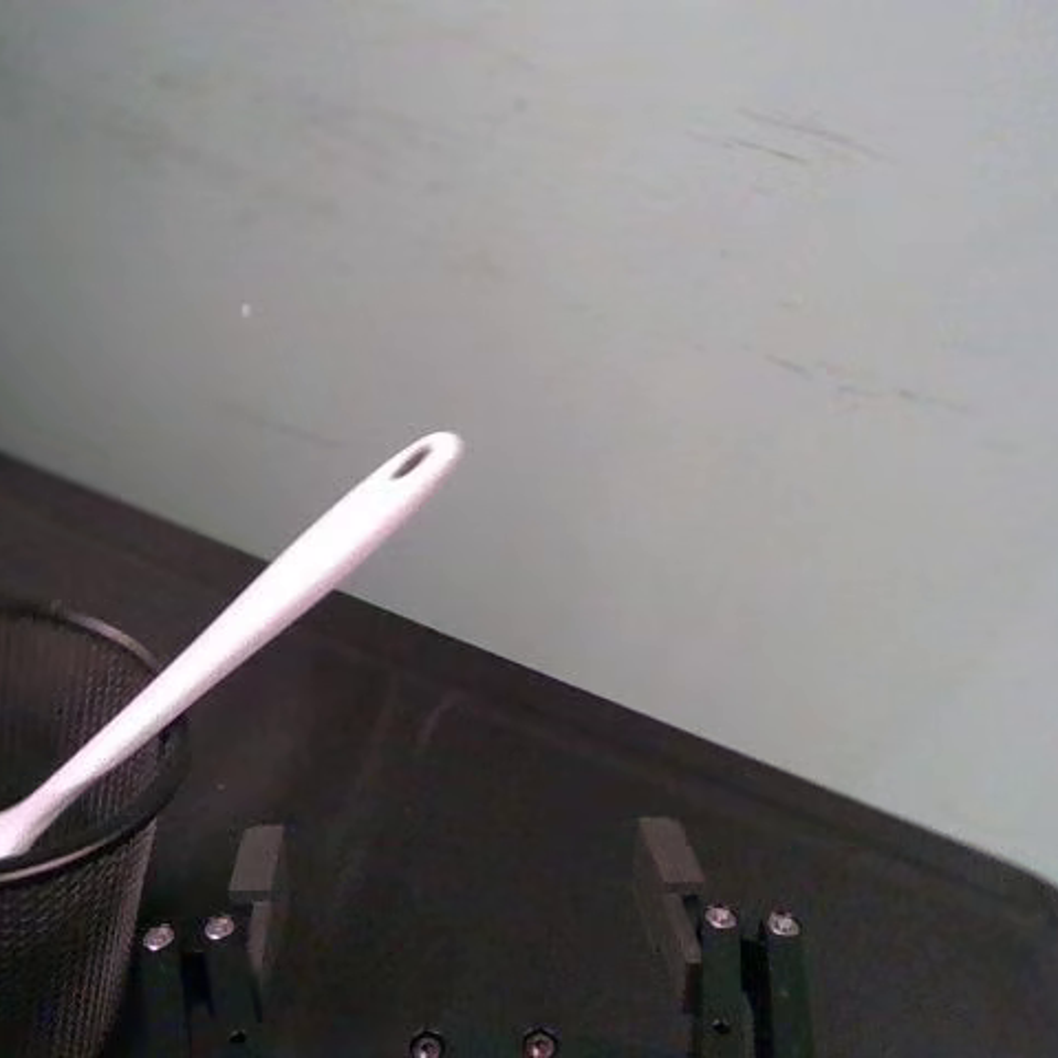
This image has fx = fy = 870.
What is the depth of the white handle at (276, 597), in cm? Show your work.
Physical size ~ 13.2 cm
Opposite edges: (24, 827), (454, 436)
Size in the image = sqrt((454 - 24)**2 + (827 - 436)**2) = 581 px
Depth = focal length * physical size / size in the image = 870 * 13.2 / 581 = 19.8 cm
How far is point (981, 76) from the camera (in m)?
0.547
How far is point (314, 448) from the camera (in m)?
0.779
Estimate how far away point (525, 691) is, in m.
0.421
